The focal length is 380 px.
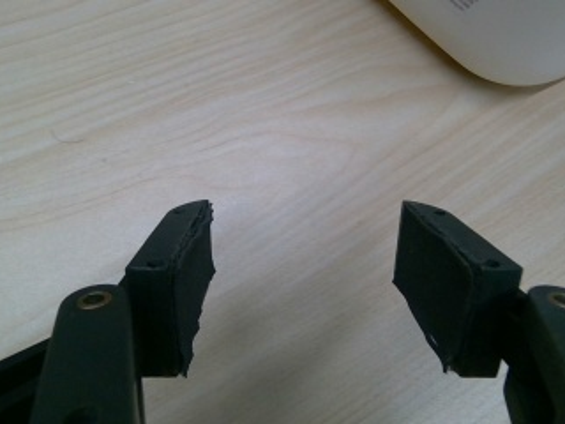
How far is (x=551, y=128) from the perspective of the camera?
0.16m

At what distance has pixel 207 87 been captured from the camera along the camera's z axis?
0.16 m

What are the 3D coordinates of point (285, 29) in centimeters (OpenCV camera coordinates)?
(0.1, -8.5, 17.7)

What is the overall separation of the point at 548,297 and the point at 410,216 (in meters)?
0.04

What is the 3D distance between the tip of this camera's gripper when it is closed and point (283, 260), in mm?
18

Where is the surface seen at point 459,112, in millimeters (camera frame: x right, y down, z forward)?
(74, -42, 161)

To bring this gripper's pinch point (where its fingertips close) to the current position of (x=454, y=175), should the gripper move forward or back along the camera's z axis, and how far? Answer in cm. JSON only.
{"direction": "forward", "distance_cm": 3.3}

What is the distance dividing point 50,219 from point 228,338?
0.07 metres

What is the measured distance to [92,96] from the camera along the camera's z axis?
0.15 meters

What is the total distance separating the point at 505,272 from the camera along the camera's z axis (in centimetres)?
7.0

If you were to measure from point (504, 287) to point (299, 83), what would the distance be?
11.9 cm

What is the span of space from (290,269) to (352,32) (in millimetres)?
119

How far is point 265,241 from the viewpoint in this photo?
0.423 ft

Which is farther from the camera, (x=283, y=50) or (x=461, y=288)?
(x=283, y=50)

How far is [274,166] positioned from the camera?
14.2 centimetres

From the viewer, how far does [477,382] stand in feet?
0.37

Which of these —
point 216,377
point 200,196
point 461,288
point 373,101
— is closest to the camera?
point 461,288

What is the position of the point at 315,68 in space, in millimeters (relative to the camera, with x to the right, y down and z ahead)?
(14, -63, 167)

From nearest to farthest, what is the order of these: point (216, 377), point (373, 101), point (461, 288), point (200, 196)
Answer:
point (461, 288) < point (216, 377) < point (200, 196) < point (373, 101)

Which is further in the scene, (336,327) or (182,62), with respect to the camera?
(182,62)

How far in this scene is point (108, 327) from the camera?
0.06m

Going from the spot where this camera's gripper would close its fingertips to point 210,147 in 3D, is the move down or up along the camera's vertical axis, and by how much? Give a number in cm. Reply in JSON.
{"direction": "up", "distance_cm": 3.1}

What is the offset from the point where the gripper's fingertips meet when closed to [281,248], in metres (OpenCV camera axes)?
(-0.008, 0.006, 0.016)

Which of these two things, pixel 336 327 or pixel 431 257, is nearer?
pixel 431 257

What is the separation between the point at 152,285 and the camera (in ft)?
0.23

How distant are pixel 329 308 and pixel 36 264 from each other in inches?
3.75

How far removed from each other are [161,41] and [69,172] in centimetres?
7.4
